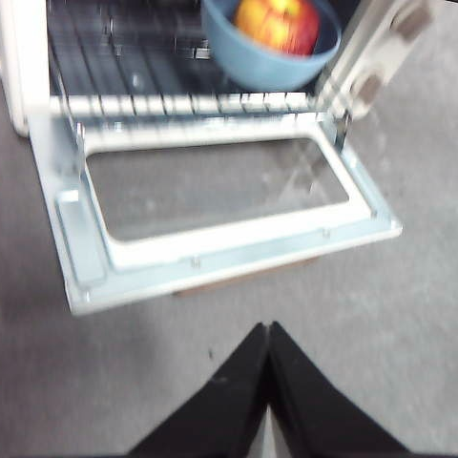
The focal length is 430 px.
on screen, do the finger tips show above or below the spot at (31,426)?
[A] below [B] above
[B]
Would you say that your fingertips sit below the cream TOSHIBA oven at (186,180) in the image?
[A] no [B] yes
[B]
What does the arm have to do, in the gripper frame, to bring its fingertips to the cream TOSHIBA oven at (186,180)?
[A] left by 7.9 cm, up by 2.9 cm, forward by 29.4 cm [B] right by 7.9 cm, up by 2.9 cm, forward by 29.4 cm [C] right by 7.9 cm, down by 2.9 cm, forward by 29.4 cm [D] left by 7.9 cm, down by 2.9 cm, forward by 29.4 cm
[D]
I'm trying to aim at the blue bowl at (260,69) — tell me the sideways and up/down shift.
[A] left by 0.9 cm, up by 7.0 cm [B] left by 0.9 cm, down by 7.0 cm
[A]
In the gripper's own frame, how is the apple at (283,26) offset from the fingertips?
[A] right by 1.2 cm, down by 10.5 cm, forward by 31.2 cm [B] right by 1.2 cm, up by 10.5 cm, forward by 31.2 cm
[B]
